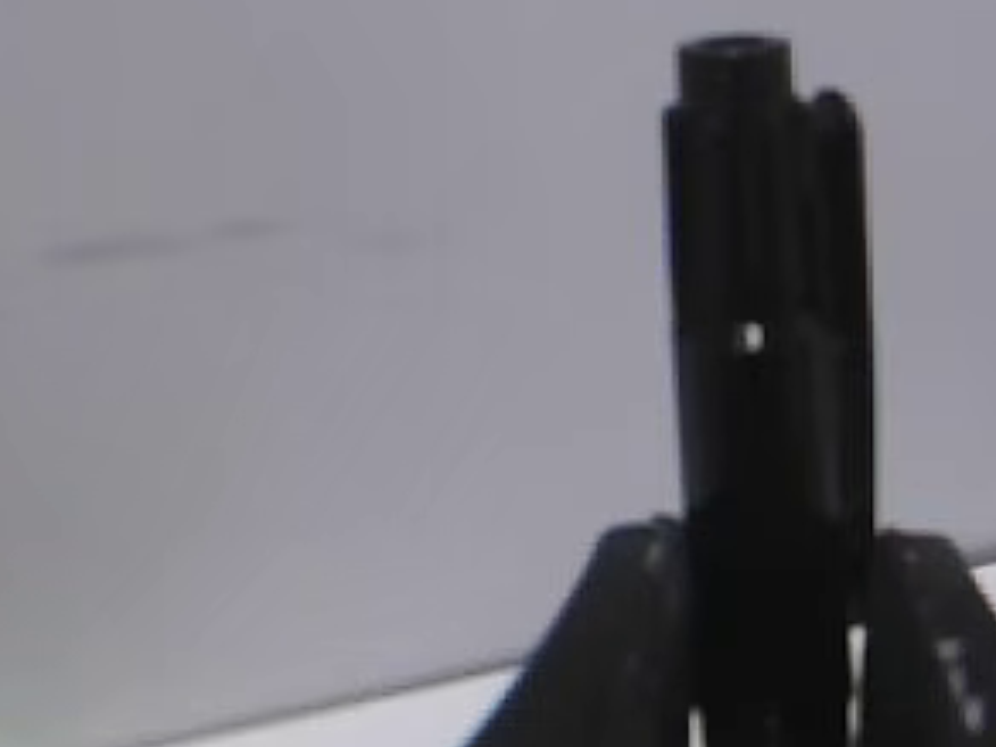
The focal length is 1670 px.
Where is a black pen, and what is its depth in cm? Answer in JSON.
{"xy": [762, 162], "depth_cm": 10.6}
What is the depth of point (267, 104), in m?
0.322
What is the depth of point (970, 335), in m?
0.441
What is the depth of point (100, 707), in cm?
41.6
